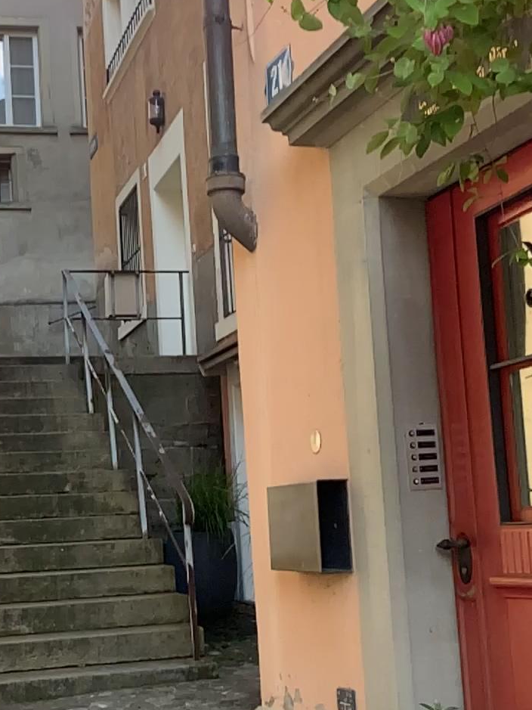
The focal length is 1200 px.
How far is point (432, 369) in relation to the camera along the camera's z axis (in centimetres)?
354

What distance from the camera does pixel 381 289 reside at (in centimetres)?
357

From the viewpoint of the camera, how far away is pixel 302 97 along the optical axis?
3493mm

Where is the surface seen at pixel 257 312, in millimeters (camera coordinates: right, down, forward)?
(-33, -147, 4237)

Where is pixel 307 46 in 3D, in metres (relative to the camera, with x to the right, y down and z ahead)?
(0.13, -0.95, 3.77)

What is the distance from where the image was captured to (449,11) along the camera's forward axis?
6.10 feet

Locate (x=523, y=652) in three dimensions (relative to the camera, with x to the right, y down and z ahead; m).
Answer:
(0.67, 0.78, 3.16)

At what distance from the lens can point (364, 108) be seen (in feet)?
11.3

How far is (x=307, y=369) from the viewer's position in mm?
4203

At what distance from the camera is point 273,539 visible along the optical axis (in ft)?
13.3

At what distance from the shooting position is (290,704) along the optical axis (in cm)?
410

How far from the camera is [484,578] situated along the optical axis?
11.1 ft
